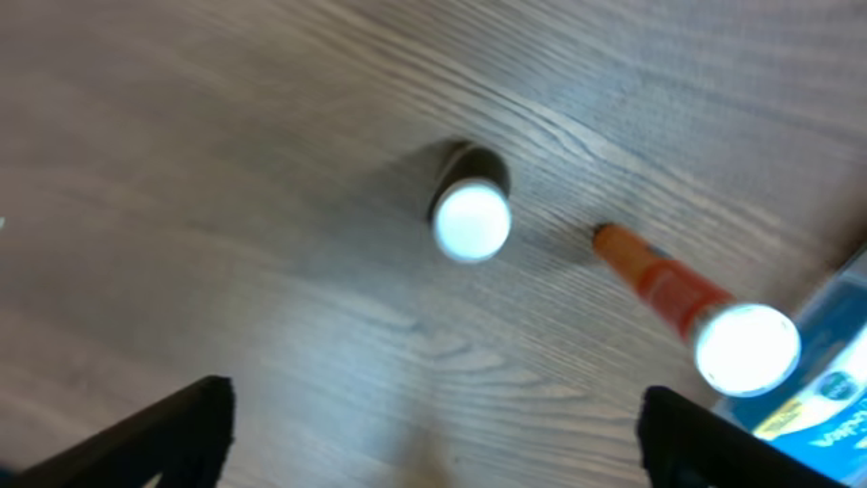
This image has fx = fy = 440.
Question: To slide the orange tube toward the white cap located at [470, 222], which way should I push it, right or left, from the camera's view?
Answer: left

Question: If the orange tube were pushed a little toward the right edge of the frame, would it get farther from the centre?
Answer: yes

